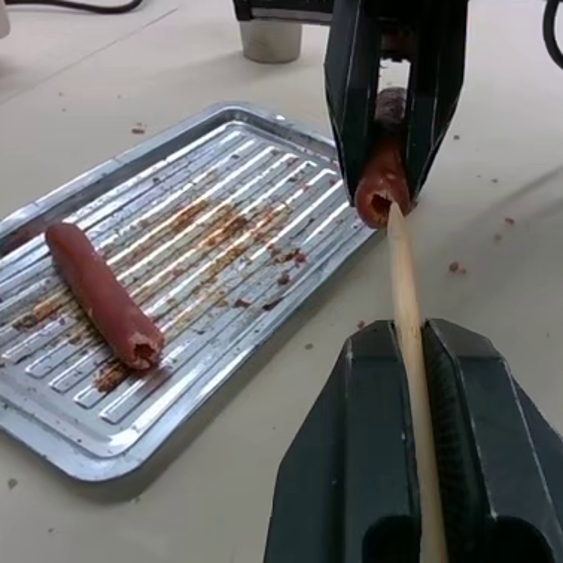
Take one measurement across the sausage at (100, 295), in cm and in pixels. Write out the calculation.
Actual size: about 1.6 cm
Opposite edges: (83, 309), (117, 283)
Size in pixels = sqrt((117 - 83)^2 + (309 - 283)^2) = 43 px
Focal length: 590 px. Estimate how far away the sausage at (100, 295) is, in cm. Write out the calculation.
Distance from the camera = focal length * actual size / size in pixels = 590 * 1.6 / 43 = 22.0 cm
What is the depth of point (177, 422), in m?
0.189
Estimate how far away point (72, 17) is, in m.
0.509
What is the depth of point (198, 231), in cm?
27.6
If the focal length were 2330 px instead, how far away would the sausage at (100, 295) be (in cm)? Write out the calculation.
Distance from the camera = focal length * actual size / size in pixels = 2330 * 1.6 / 43 = 86.7 cm
